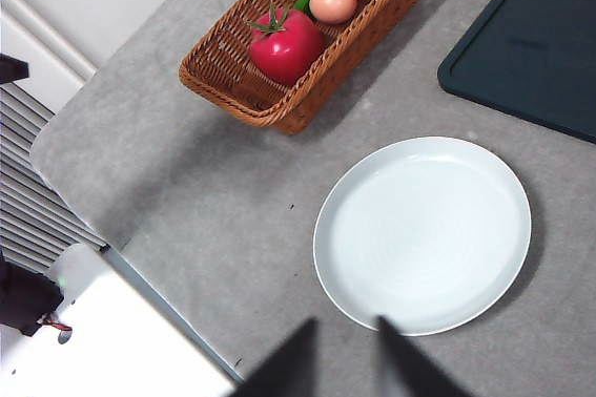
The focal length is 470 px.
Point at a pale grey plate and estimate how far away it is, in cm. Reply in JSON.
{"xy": [420, 231], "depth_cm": 41.3}
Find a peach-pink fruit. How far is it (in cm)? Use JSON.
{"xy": [333, 2], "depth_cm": 54.0}
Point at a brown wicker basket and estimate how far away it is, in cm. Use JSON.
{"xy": [226, 72], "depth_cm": 59.7}
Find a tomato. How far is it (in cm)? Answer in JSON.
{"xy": [286, 44], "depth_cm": 49.1}
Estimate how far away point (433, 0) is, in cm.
54.9
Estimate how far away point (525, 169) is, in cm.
40.8
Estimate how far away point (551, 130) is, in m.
0.416
